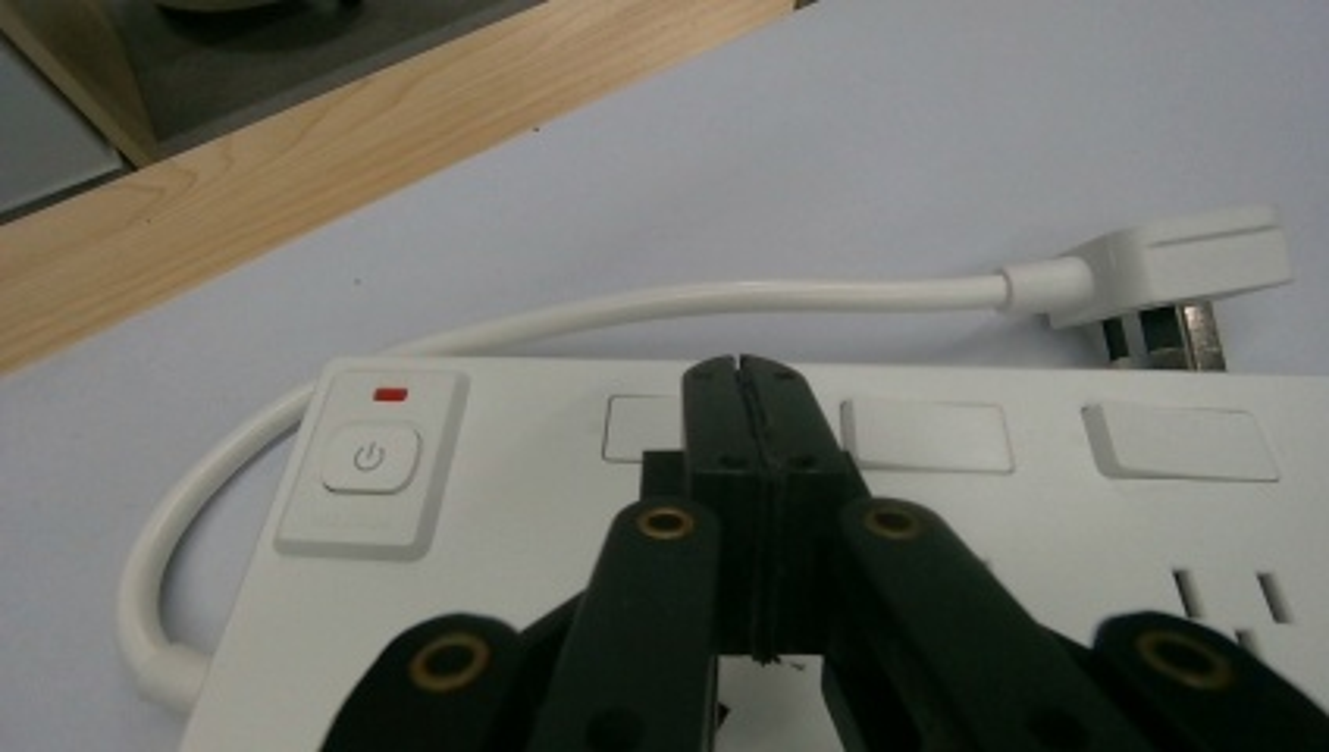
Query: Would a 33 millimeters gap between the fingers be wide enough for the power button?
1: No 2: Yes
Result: 2
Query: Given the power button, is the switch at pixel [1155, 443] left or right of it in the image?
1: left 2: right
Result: 2
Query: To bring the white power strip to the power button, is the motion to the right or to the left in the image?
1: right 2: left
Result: 2
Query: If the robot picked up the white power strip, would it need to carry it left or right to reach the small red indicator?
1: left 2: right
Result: 1
